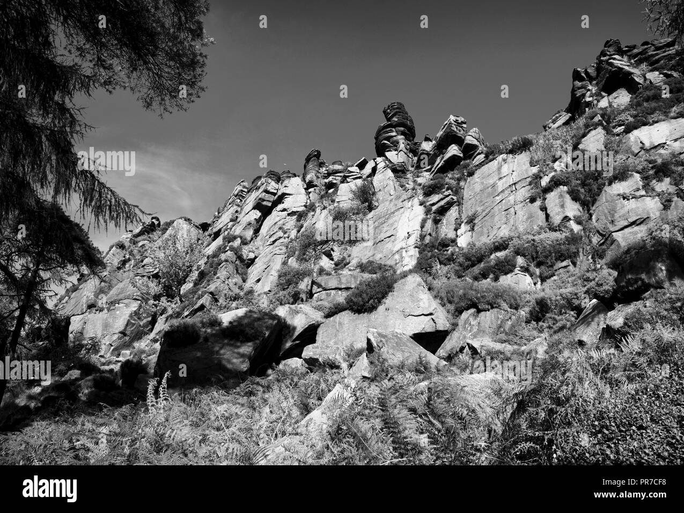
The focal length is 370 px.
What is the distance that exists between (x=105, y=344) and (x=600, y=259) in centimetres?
3043

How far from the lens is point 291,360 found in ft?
39.6

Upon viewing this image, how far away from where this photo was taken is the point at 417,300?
12890 millimetres

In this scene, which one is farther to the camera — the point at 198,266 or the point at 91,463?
the point at 198,266

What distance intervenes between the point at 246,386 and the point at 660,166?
20098mm

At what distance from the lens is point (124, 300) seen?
30631mm

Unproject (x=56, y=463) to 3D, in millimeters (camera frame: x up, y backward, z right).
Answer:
(-2710, -4856, -3738)

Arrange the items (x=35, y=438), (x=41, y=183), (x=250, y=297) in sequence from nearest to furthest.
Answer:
(x=35, y=438)
(x=41, y=183)
(x=250, y=297)

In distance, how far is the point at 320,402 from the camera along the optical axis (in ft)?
23.1

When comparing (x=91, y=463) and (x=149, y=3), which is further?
(x=149, y=3)

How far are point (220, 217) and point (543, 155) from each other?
119 ft

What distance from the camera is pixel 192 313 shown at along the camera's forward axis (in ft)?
67.6

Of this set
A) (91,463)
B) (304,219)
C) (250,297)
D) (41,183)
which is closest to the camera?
(91,463)

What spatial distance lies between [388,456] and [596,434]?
2.06m

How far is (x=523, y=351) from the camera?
8949 millimetres

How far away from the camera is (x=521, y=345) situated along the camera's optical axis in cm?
971

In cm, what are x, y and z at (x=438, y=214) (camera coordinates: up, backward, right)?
(273, -2394, 626)

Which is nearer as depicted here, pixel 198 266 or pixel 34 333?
pixel 34 333

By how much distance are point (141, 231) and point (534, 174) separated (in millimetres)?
48757

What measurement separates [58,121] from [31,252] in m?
3.10

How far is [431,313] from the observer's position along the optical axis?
1241 centimetres

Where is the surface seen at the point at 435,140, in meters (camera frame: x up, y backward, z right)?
(10.04, -31.92, 8.11)

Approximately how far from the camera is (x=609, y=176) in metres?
18.1
